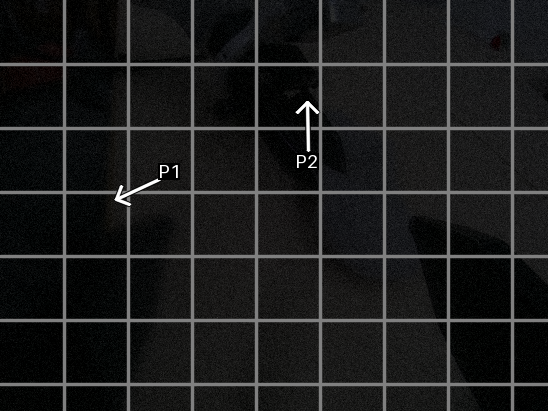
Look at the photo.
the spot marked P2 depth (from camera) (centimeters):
25
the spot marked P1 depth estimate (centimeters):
21
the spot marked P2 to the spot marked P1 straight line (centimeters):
15
